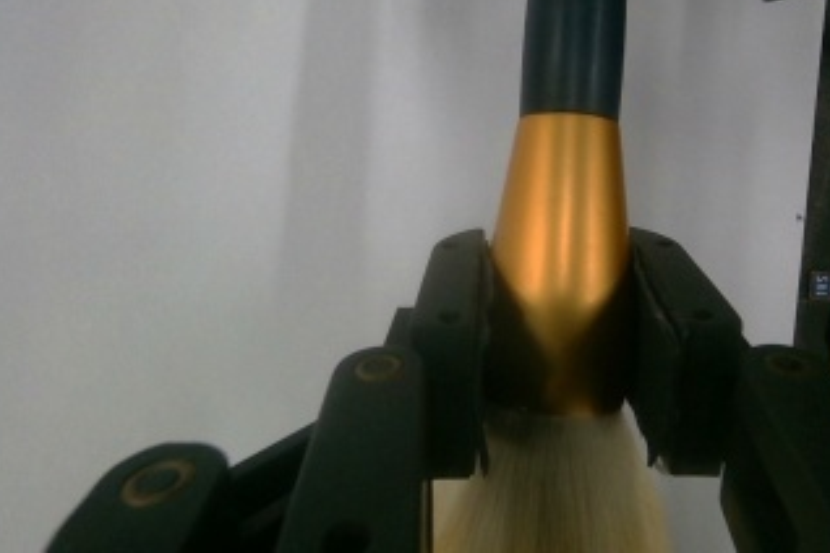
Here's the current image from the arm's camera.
Please determine how far apart the large makeup brush at pixel (562,499) and the gold ferrule at pixel (557,353) are. (in cm)
=> 1.7
Does the gold ferrule have a width larger than 0.8 cm?
=> yes
Give me a length estimate for the gold ferrule. (in cm)
=> 3.9
What depth would a depth sensor at the camera report for the large makeup brush? (in cm)
=> 6.7
